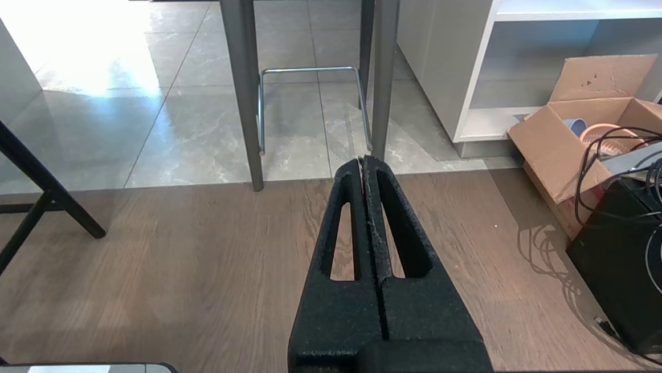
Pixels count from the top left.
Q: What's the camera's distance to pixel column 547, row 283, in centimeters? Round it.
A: 88 centimeters
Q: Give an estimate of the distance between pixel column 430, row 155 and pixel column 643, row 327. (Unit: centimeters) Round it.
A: 69 centimeters
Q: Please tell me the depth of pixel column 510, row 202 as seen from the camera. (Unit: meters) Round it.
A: 1.07 meters
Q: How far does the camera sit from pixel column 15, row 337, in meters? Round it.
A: 0.78 meters
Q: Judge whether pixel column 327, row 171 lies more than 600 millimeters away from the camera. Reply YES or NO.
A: YES
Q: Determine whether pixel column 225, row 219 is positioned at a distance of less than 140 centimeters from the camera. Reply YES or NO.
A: YES
